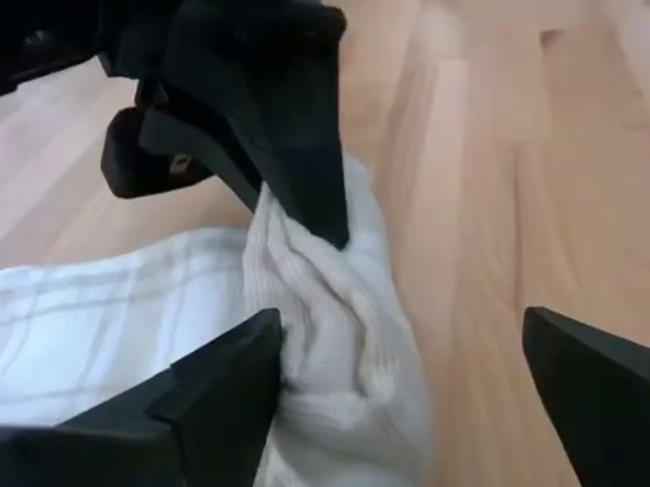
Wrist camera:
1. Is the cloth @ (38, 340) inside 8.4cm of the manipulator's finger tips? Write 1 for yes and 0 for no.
0
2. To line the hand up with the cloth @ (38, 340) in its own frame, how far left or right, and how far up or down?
left by 15.8cm; down by 5.1cm
